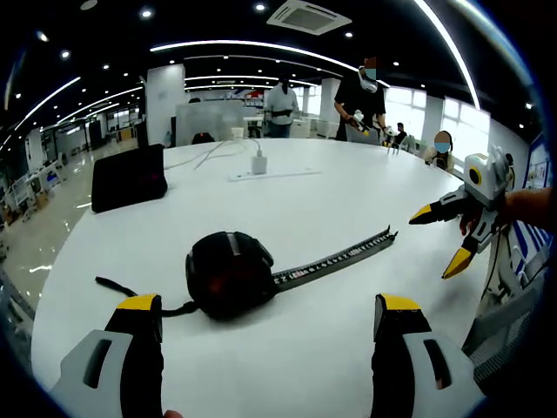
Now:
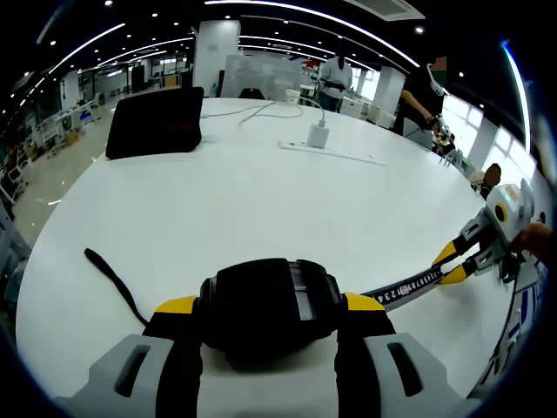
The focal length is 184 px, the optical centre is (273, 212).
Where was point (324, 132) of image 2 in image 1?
[263, 160]
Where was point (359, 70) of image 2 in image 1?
[301, 89]
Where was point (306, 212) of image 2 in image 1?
[254, 222]
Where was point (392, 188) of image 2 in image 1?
[330, 188]
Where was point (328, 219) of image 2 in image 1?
[271, 223]
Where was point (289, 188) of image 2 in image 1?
[239, 209]
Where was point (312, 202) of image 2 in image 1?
[257, 215]
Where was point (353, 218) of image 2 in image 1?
[292, 218]
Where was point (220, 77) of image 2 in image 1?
[172, 124]
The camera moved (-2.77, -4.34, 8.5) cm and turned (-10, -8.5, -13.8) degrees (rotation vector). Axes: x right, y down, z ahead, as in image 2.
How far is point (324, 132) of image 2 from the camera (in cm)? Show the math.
Same point in image 1: (263, 160)
Lens distortion: too large to triangulate
Estimated depth ≈ 39.0 cm
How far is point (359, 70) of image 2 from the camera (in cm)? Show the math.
Same point in image 1: (301, 89)
Lens distortion: too large to triangulate
Estimated depth ≈ 453.7 cm
